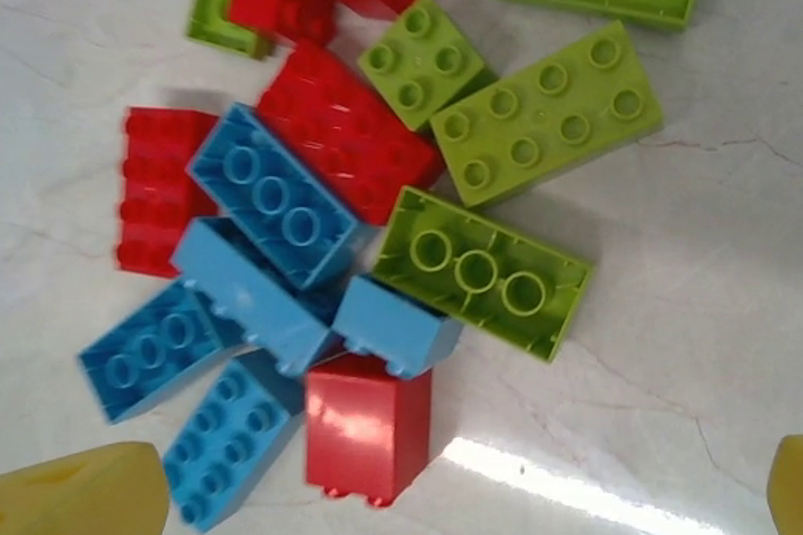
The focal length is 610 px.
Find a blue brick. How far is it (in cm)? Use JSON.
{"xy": [293, 217], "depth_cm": 20.5}
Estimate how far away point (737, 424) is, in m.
0.183
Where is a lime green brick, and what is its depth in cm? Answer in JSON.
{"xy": [468, 266], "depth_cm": 19.0}
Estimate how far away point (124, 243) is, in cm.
23.3
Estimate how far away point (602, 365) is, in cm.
19.6
